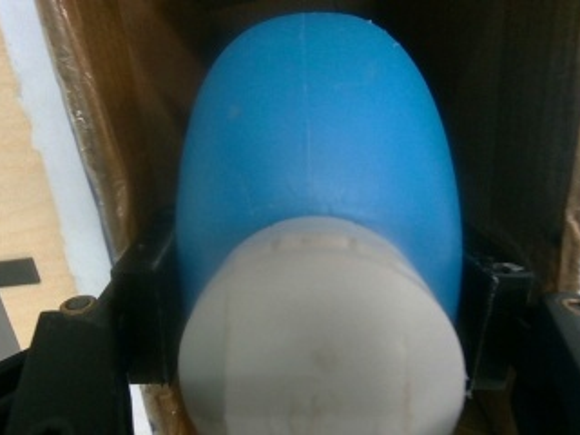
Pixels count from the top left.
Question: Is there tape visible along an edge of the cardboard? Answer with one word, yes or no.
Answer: Yes

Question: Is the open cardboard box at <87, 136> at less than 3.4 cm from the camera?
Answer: no

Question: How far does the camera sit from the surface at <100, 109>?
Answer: Estimated at 7.4 cm.

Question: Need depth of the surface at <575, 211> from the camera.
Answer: Around 8.0 cm.

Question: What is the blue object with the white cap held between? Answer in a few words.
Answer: The black gripper jaws

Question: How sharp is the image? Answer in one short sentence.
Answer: The image is a little soft and blurry.

